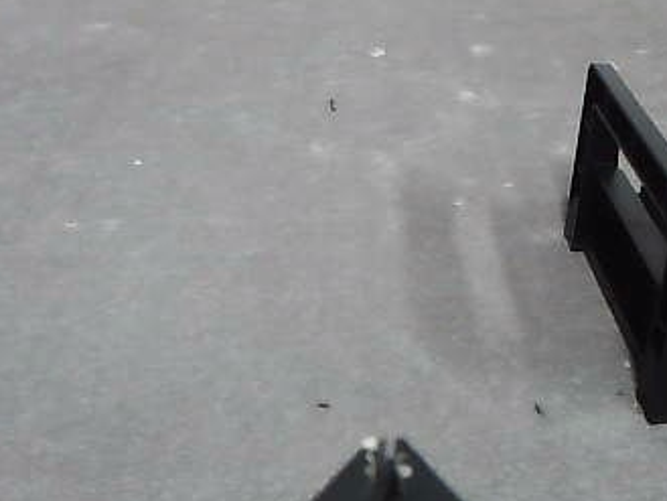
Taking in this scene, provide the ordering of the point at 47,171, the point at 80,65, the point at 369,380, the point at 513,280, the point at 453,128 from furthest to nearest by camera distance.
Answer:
the point at 80,65, the point at 453,128, the point at 47,171, the point at 513,280, the point at 369,380

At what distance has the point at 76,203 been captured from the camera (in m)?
0.43

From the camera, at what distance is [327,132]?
0.48m

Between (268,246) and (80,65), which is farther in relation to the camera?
(80,65)

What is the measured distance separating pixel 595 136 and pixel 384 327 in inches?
4.35

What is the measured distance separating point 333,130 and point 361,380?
0.20 m

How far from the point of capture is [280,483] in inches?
10.97

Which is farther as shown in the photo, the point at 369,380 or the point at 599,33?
the point at 599,33

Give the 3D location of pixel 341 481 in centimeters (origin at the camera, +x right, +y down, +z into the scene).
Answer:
(0.1, 2.9, 11.4)

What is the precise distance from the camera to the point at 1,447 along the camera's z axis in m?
0.30

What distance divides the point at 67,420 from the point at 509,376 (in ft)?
0.49

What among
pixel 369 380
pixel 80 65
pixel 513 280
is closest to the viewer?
pixel 369 380

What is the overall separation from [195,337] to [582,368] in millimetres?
140

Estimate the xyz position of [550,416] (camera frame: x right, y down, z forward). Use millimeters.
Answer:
(72, 55, 300)

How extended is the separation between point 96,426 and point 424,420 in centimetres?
10.7

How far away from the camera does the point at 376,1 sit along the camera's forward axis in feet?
2.17

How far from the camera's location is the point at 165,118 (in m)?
0.50

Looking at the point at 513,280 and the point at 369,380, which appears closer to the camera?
the point at 369,380

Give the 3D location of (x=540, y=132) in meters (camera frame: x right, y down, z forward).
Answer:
(0.108, -0.062, 0.478)

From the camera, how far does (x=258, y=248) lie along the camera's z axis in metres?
0.39

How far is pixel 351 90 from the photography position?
0.53 metres

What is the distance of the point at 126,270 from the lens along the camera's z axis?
0.38 m

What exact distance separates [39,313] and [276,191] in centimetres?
12.4
